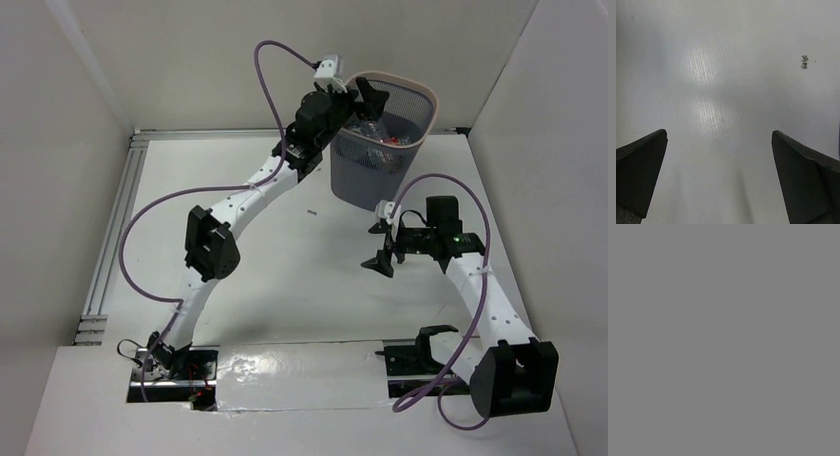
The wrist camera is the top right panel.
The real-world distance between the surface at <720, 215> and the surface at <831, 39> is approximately 39 centimeters.
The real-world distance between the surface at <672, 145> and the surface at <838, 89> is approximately 32 centimeters.
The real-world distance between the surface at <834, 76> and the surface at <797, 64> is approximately 8 centimeters.
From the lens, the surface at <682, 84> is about 31 centimeters away.
